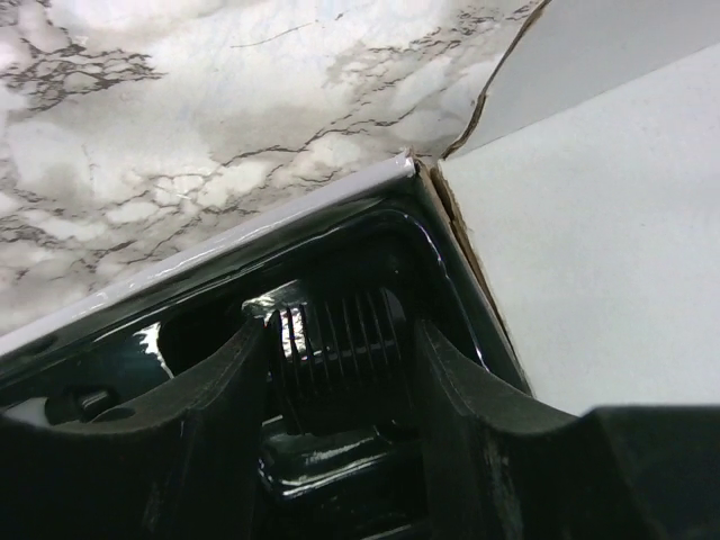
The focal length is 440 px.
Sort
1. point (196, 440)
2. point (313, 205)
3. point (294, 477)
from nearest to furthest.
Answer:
point (196, 440) < point (313, 205) < point (294, 477)

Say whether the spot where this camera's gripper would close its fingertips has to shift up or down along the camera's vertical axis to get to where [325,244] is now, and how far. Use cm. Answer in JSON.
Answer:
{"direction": "up", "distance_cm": 2.8}

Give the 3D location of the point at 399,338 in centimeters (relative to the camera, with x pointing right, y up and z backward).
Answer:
(1.2, -2.1, -13.8)

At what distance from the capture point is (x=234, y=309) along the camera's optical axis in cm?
14.6

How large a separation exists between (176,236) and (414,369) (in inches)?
5.00

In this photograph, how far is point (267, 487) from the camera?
6.85 inches

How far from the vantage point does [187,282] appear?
13.9cm

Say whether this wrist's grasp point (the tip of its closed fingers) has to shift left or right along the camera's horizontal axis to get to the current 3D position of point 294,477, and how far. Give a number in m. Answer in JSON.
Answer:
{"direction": "left", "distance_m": 0.022}

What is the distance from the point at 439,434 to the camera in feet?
0.303

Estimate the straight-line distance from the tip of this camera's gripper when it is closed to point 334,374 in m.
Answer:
0.018

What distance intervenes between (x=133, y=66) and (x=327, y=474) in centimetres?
19.0

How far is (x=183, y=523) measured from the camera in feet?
0.226

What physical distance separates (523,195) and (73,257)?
0.196m

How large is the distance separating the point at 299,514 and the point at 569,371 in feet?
0.378

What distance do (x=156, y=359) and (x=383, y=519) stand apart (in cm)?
9.9

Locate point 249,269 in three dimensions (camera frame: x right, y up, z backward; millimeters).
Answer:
(-36, 1, -140)

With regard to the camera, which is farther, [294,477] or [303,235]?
[294,477]

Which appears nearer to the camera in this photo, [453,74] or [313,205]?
[313,205]

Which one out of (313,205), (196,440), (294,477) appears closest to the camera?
(196,440)

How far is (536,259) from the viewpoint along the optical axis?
0.431 feet

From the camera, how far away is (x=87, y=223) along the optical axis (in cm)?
20.0

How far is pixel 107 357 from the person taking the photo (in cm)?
14.9

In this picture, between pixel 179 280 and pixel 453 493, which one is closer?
pixel 453 493

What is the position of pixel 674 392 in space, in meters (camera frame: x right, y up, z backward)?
(0.098, -0.038, -0.138)

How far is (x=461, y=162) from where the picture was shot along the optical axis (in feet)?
0.416

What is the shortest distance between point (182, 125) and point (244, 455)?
0.148 metres

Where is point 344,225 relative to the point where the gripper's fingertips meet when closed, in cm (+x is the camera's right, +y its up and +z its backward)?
(0.1, 3.4, 1.4)
